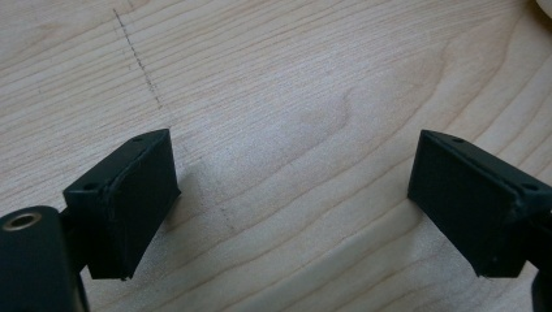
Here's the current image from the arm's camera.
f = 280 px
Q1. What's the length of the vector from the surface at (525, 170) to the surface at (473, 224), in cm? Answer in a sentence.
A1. Going straight from the surface at (525, 170) to the surface at (473, 224) covers 5.8 centimetres.

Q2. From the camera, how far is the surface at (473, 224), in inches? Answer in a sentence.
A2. The distance from the camera to the surface at (473, 224) is 2.8 inches.

